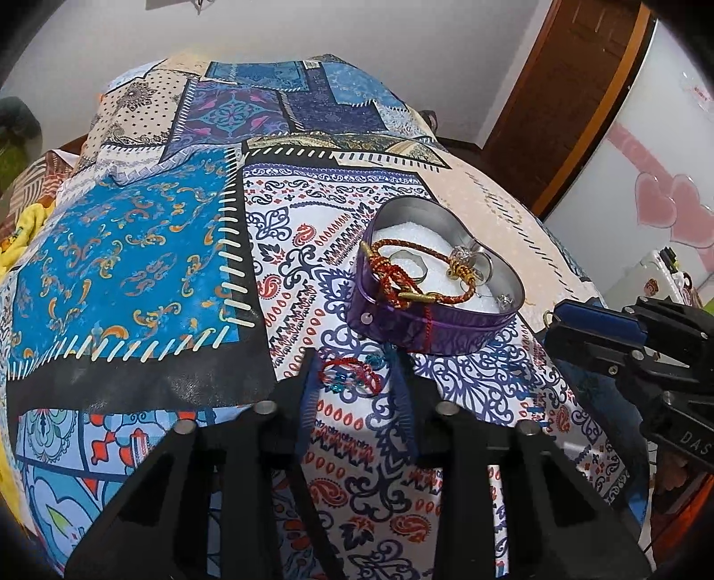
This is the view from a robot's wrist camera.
Given the spot at (263, 329) and the spot at (452, 412), return the one farther from the camera.
a. the spot at (452, 412) b. the spot at (263, 329)
=> b
Given the spot at (456, 151) and the spot at (553, 368), return the one farther from the camera.
a. the spot at (456, 151) b. the spot at (553, 368)
=> a
Given the spot at (350, 176) and the spot at (354, 402), return the one farther from the camera.
a. the spot at (350, 176) b. the spot at (354, 402)
=> a
depth of the spot at (391, 385)
a. 19 cm b. 12 cm
=> b
I want to know how far the spot at (263, 329) is from the spot at (354, 402).
a. 6 cm b. 3 cm
=> a
What is the Euclidean distance between the spot at (391, 385) and the spot at (350, 176)?
a. 41 cm b. 27 cm c. 18 cm d. 12 cm
=> c
The spot at (452, 412) to the spot at (456, 151), how far?
a. 138 cm b. 333 cm c. 89 cm d. 215 cm
=> d
